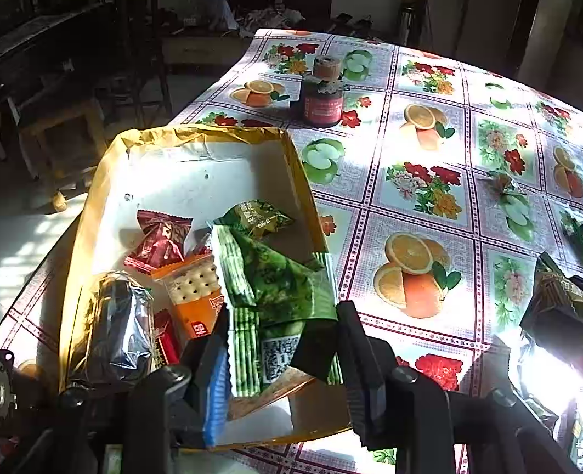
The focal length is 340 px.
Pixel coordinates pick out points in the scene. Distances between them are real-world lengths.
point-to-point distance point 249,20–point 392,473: 93.0 in
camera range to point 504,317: 10.0 in
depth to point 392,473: 6.9 in
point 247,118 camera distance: 16.6 in
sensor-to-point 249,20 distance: 74.6 in
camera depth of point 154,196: 12.5 in
